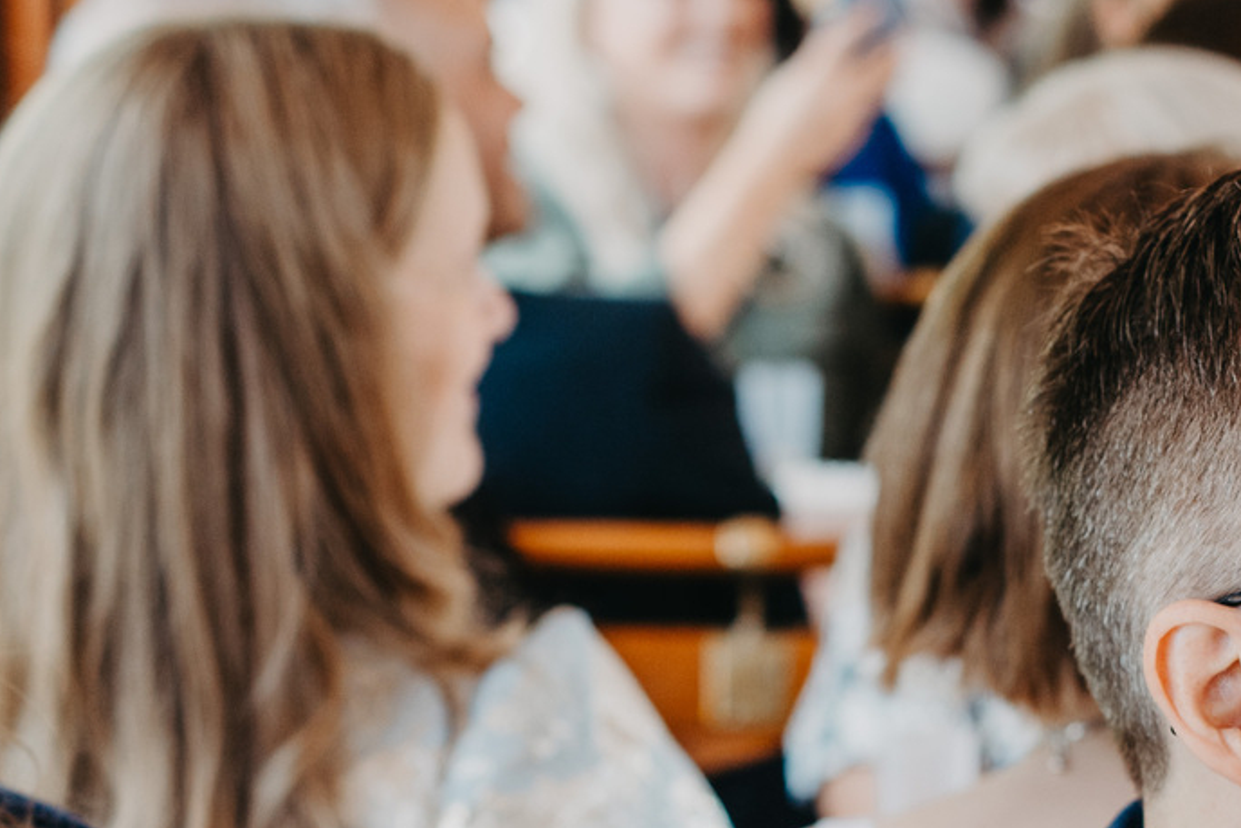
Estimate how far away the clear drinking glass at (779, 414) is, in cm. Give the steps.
Edge pixels: (773, 359), (773, 483)
Physical span ≈ 21.2 cm
Span in the image = 483 - 359 = 124 px
Focal length ≈ 2780 px
Distance from the camera = focal length * physical span / span in the image = 2780 * 21.2 / 124 = 475.3 cm
